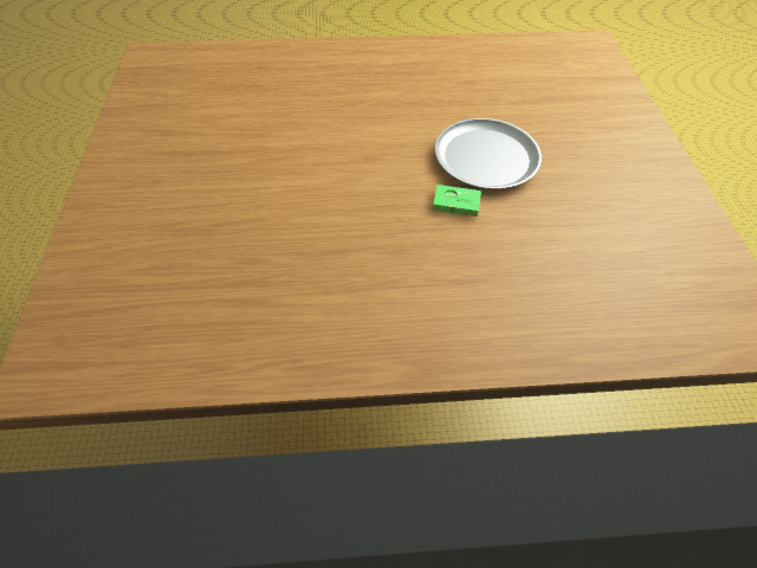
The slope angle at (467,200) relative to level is 0 deg.
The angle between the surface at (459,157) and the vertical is 90 deg.
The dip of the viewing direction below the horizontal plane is 54 deg.
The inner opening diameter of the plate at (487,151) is 16 cm.
